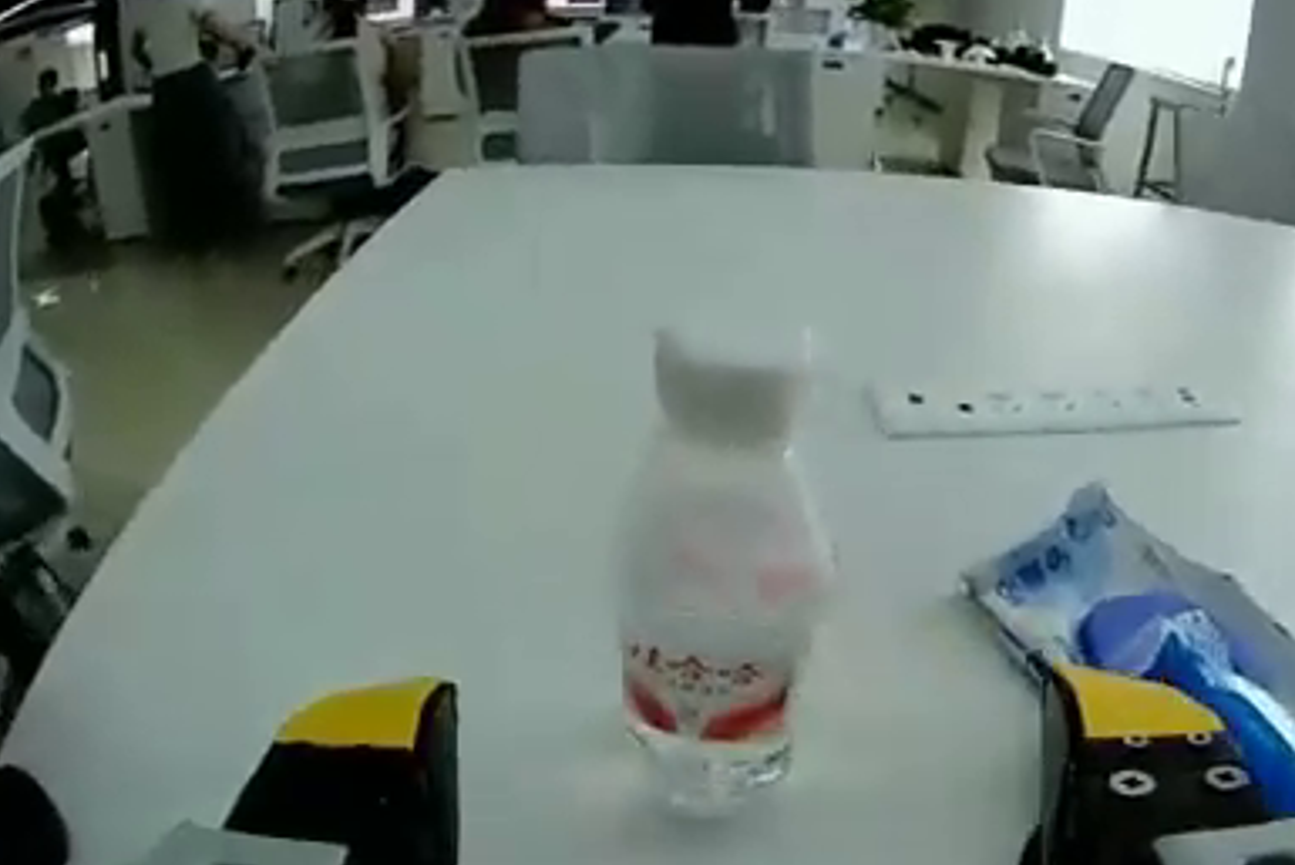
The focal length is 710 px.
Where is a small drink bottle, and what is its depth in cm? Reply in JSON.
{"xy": [721, 600], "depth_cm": 14.8}
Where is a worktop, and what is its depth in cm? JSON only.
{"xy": [496, 348], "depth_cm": 47.4}
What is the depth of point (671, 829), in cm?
20.5
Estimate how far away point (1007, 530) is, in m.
0.344
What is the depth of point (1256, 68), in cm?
229.5
